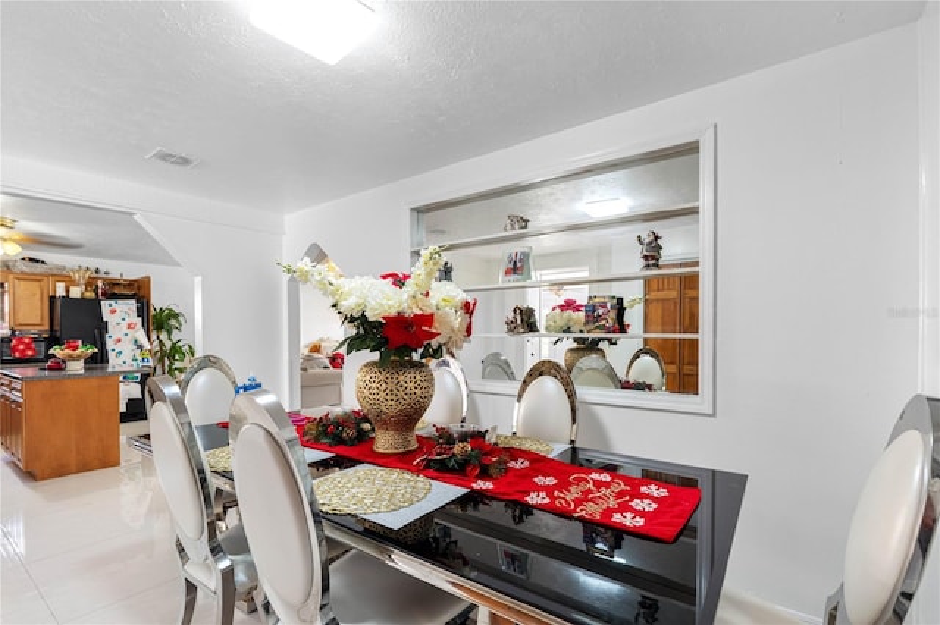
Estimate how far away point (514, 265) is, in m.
3.051
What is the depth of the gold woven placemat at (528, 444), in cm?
171.5
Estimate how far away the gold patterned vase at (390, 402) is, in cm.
153.5
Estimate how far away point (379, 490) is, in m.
1.224
